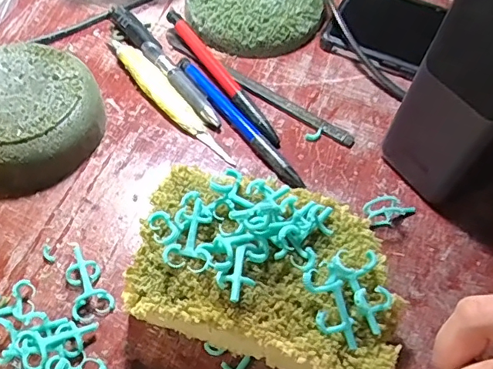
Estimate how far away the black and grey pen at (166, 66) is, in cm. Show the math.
Opposite edges: (113, 8), (220, 128)
Real size parallel to the image plane ~ 11.9 cm
Apparent size = sqrt((220 - 113)**2 + (128 - 8)**2) = 161 px
Focal length ~ 490 px
Depth = focal length * real size / apparent size = 490 * 11.9 / 161 = 36.2 cm
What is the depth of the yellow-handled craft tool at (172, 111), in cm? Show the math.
Opposite edges: (119, 41), (230, 167)
Real size parallel to the image plane ~ 12.0 cm
Apparent size = sqrt((230 - 119)**2 + (167 - 41)**2) = 168 px
Depth = focal length * real size / apparent size = 490 * 12.0 / 168 = 35.0 cm
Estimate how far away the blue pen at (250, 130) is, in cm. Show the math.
Opposite edges: (180, 60), (300, 188)
Real size parallel to the image plane ~ 12.1 cm
Apparent size = sqrt((300 - 180)**2 + (188 - 60)**2) = 175 px
Depth = focal length * real size / apparent size = 490 * 12.1 / 175 = 33.9 cm
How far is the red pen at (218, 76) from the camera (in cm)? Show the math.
Opposite edges: (167, 12), (279, 145)
Real size parallel to the image plane ~ 12.6 cm
Apparent size = sqrt((279 - 167)**2 + (145 - 12)**2) = 174 px
Depth = focal length * real size / apparent size = 490 * 12.6 / 174 = 35.5 cm
